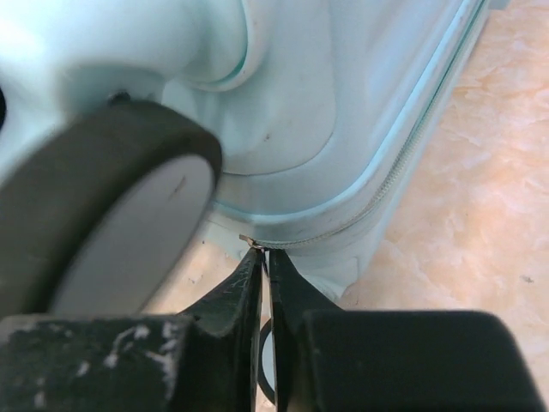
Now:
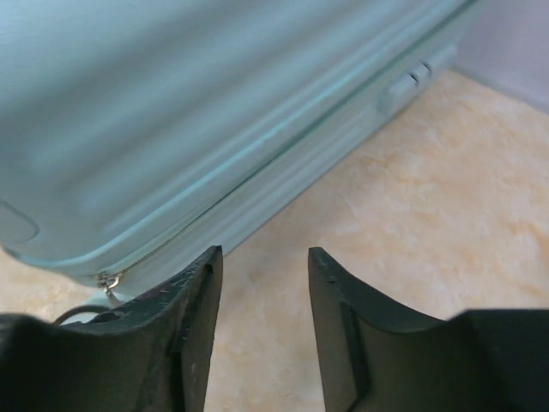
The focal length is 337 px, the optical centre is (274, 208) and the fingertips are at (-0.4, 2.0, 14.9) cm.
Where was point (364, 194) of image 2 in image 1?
[476, 122]
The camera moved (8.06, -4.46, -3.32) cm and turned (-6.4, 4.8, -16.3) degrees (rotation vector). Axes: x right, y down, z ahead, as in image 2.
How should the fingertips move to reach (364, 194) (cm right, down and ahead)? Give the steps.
In image 1: (476, 122)
Lens distortion: small
Without the rotation = (476, 122) rotated by (6.4, -4.8, 16.3) degrees = (465, 142)
Parallax in x = 465 - 364 = 101 px
Pixels from centre = 465 - 274 = 191 px
Depth = (focal length * move right - pixels from centre * move ahead) / parallax = (337 * 8.06 - 191 * (-3.32)) / 101 = (2716.22 - (-634.12)) / 101 = 3350.34 / 101 = 33.2 cm
Right of the camera = (x - centre x) * depth / focal length = (364 - 274) * 33.2 / 337 = 8.9 cm
Down from the camera = (y - centre y) * depth / focal length = (194 - 208) * 33.2 / 337 = -1.4 cm
From the fingertips = (right, down, depth) - fingertips = (8.9, -1.4, 33.2) - (-0.4, 2.0, 14.9) = (9.3, -3.4, 18.3) cm
Between the fingers? no
